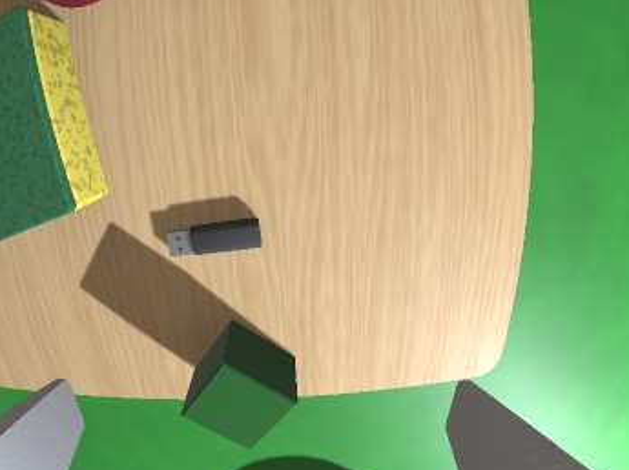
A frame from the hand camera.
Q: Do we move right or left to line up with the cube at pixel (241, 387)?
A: Left.
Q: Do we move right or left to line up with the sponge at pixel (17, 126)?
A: Left.
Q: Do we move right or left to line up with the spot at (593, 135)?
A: Right.
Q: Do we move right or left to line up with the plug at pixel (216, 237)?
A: Left.
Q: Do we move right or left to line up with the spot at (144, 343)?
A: Left.
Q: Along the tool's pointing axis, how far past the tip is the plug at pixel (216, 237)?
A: Roughly 8.9 centimetres.
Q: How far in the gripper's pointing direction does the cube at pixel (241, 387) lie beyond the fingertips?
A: Roughly 5.8 centimetres.
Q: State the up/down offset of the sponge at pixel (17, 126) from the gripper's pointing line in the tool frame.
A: Up by 8.0 centimetres.
